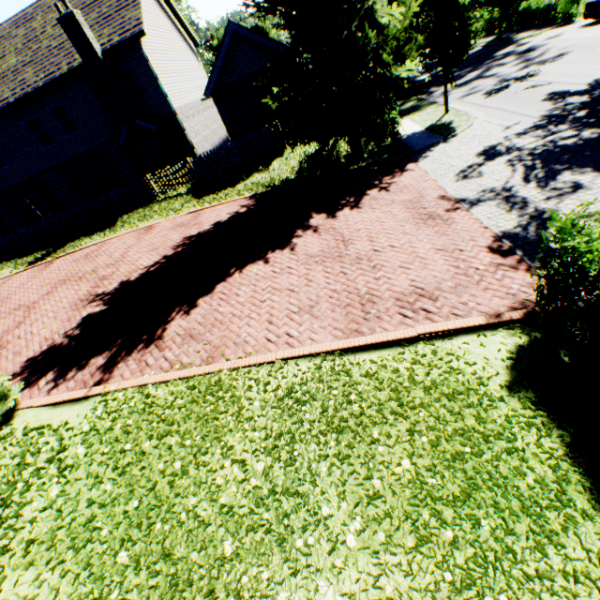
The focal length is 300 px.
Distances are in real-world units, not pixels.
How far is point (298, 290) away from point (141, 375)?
12.3 feet

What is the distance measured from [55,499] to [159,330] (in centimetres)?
357

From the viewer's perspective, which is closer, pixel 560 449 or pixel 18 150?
pixel 560 449

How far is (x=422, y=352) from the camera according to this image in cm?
499

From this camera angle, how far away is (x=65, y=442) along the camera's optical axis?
5.14 metres

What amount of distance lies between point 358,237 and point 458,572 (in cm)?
696

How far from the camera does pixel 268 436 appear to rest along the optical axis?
4285mm

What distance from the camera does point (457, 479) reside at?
3400mm

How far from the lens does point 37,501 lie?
4.23 m

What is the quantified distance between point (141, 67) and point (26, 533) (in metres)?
20.8

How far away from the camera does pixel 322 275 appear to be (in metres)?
7.29

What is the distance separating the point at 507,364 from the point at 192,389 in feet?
16.7

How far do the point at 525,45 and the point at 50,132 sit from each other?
3234cm

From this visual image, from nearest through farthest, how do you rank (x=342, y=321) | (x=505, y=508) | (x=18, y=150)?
(x=505, y=508), (x=342, y=321), (x=18, y=150)

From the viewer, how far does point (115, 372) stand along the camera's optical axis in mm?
6277

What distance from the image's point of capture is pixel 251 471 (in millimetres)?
3957

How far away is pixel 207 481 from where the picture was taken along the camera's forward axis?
4020mm

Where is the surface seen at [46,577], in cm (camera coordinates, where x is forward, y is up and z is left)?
(354, -327, 299)

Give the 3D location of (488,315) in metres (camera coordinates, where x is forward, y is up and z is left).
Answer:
(5.07, -0.26, -3.20)

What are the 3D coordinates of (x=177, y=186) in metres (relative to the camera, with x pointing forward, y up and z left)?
(17.44, 6.62, 7.11)

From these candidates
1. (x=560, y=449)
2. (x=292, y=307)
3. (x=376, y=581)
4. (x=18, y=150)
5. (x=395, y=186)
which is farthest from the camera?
(x=18, y=150)

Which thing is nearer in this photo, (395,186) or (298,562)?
(298,562)

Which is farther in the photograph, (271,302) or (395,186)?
(395,186)
